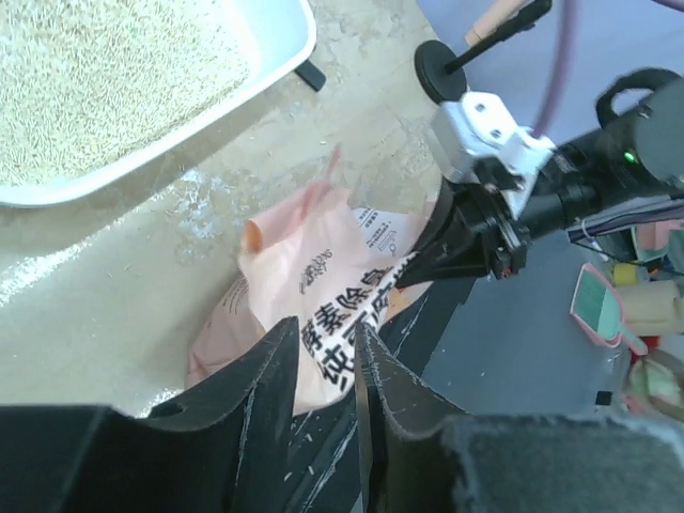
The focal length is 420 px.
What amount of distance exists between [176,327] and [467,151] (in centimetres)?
28.3

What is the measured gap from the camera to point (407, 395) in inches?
3.22

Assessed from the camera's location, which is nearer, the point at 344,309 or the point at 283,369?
the point at 283,369

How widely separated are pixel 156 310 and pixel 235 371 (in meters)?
0.295

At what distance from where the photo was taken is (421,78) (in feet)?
2.140

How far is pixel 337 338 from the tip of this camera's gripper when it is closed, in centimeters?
13.5

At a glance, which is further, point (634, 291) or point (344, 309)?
point (634, 291)

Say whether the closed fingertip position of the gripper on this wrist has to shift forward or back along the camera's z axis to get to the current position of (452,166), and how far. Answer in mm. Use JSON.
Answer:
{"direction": "forward", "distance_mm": 79}

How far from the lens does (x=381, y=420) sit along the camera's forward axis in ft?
0.217

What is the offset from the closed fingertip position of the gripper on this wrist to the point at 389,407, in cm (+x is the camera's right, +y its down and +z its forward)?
(1.5, 0.2, -7.3)

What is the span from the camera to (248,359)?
10.2 cm

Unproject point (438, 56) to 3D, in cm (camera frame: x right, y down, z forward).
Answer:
(14.6, -33.2, 67.5)

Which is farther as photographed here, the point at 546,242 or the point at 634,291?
the point at 634,291

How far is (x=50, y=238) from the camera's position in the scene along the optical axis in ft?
1.044

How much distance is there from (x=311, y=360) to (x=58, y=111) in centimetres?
28.7

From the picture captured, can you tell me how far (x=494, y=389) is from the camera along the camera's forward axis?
59.9 cm

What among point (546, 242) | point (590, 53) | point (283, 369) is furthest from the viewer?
point (546, 242)

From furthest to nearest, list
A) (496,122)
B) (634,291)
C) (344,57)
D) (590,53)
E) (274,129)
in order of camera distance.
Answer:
(634,291) → (590,53) → (344,57) → (274,129) → (496,122)

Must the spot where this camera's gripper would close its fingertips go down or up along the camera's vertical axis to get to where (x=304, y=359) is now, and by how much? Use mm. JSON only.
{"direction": "down", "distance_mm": 37}

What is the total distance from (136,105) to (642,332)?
964mm

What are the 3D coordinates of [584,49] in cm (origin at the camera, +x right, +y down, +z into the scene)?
(37.3, -33.4, 65.4)

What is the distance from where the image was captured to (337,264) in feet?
1.020

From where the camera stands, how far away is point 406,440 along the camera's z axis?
0.042 metres

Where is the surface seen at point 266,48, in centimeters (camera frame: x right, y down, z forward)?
(-9.3, -23.7, 46.5)

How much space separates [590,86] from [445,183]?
568 mm

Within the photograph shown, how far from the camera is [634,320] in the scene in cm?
83.9

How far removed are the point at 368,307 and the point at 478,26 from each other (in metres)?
0.529
